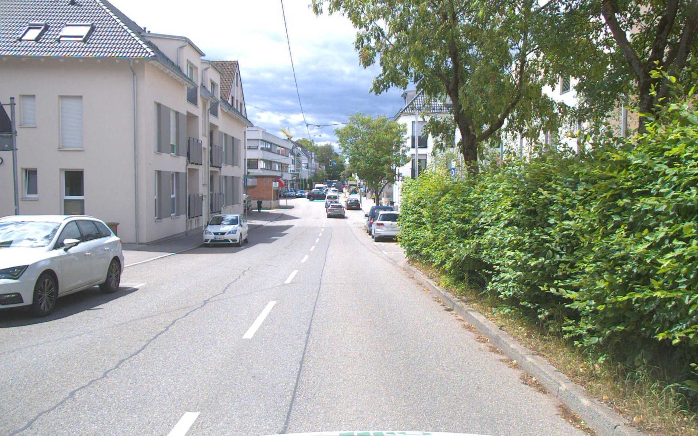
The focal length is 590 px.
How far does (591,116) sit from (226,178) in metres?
38.3

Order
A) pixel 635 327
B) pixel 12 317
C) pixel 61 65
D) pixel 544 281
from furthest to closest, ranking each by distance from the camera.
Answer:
pixel 61 65
pixel 12 317
pixel 544 281
pixel 635 327

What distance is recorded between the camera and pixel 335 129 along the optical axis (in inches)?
1765

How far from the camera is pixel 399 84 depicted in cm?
1249

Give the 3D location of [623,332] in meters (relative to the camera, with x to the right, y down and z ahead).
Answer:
(2.20, 0.92, 4.81)

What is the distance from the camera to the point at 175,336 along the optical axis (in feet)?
23.5

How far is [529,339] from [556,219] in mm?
1608

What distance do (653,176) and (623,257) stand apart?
0.69 m

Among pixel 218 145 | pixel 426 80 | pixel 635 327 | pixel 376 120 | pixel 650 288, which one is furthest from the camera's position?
pixel 376 120

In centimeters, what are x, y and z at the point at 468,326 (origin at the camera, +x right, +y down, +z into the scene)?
(154, 146, 800)

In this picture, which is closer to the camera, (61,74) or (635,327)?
(635,327)

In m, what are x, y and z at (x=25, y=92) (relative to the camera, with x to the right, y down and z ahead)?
(-13.70, -4.85, 24.46)

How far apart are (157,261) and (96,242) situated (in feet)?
27.4

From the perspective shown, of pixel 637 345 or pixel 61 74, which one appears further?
pixel 61 74

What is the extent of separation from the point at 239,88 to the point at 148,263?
49.7 meters

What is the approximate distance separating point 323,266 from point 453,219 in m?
7.44

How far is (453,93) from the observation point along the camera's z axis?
11885 mm

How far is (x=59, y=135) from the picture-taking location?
24.6 metres

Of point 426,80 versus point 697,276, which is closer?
point 697,276

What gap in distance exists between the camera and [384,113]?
44.1 m

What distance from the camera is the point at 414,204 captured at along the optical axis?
608 inches

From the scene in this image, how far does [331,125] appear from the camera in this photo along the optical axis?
47.0 metres

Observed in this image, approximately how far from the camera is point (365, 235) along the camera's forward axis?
119 ft
